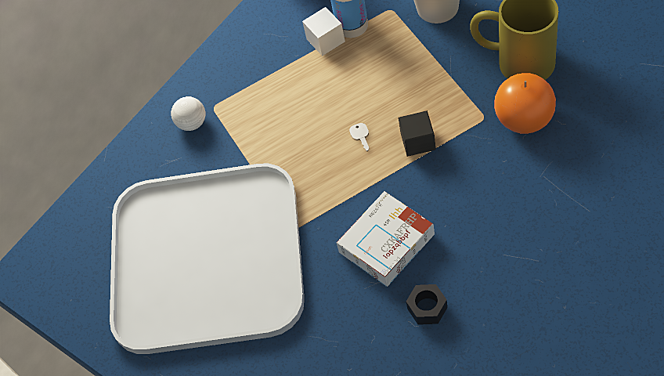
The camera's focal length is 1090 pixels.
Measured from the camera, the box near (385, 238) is 123 cm away.
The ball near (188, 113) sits 134 cm from the camera.
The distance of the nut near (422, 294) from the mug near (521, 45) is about 32 cm.
